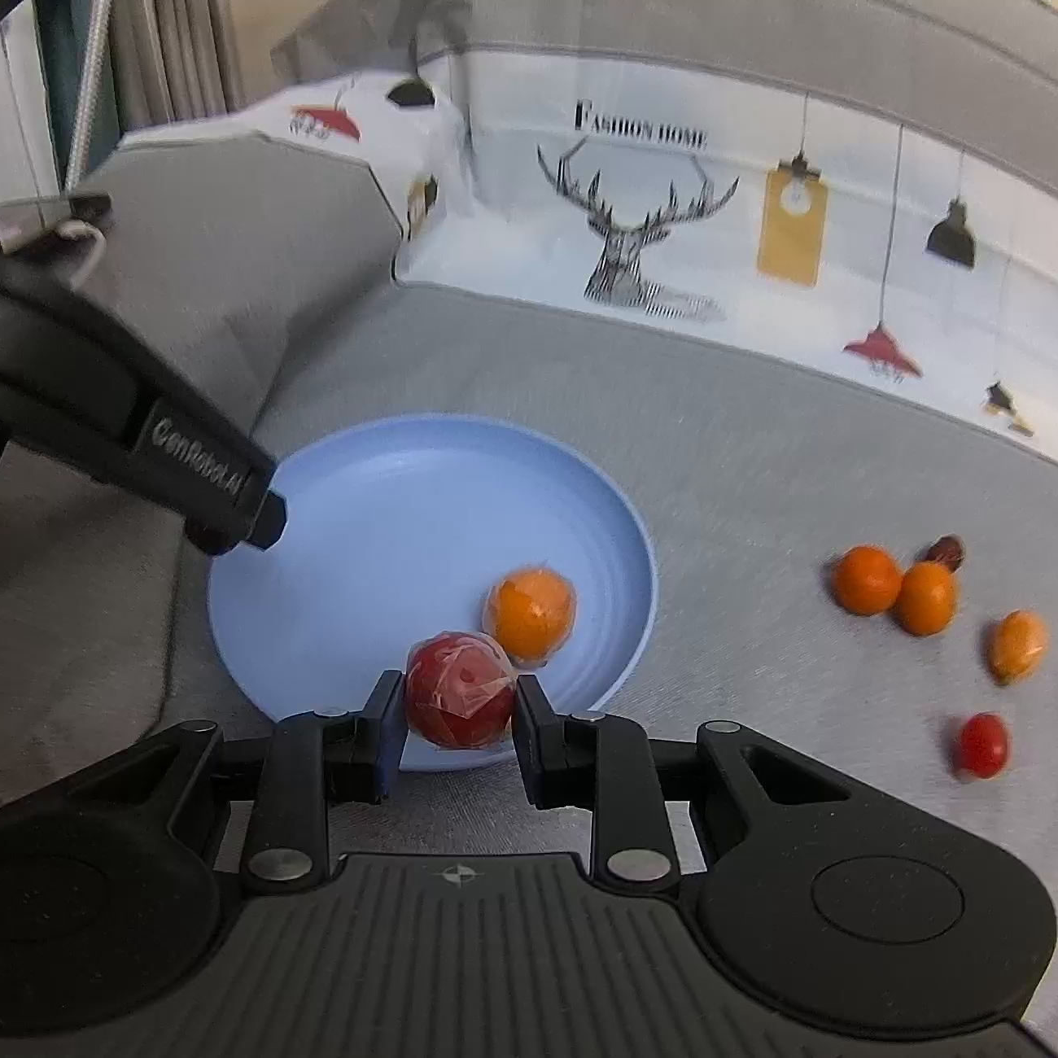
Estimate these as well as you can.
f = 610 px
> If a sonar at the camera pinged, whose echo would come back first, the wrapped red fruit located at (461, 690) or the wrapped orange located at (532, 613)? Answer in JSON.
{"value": "the wrapped red fruit"}
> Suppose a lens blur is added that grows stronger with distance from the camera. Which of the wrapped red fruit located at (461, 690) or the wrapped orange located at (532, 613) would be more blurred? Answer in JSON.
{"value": "the wrapped orange"}
